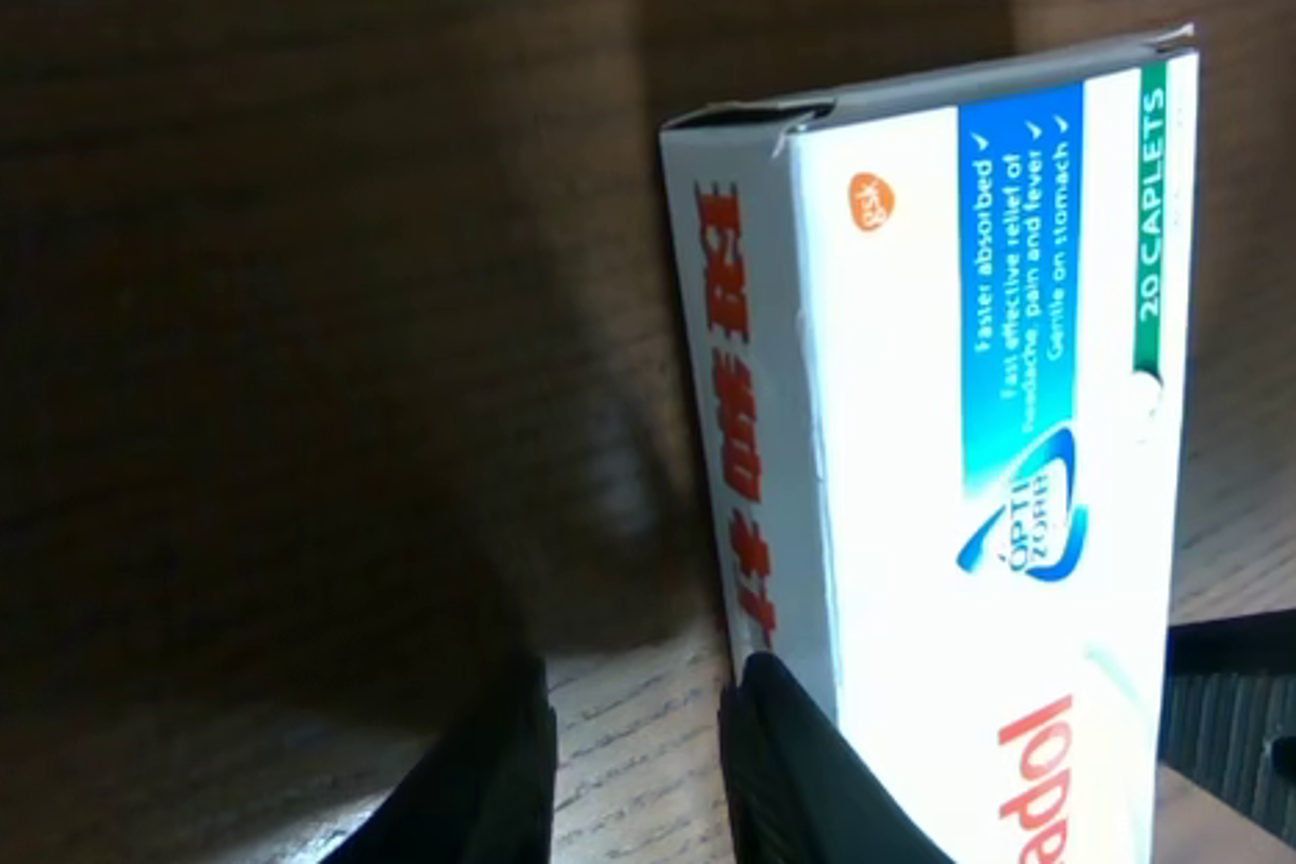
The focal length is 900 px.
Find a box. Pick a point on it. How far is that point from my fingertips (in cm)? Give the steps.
Where the fingertips would meet: at (621, 702), depth: about 9.5 cm
Box: at (934, 217), depth: about 7.6 cm
Ahead = object depth - fingertip depth = 7.6 - 9.5 = -1.9 cm
Right of the fingertips: about 2.7 cm
Down from the fingertips: about -4.8 cm
Straight-line distance = sqrt(ahead^2 + right^2 + down^2) = sqrt((-1.9)^2 + 2.7^2 + (-4.8)^2) = 5.8 cm
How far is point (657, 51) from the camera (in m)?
0.090
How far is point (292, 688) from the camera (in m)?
0.086
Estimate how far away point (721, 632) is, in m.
0.110
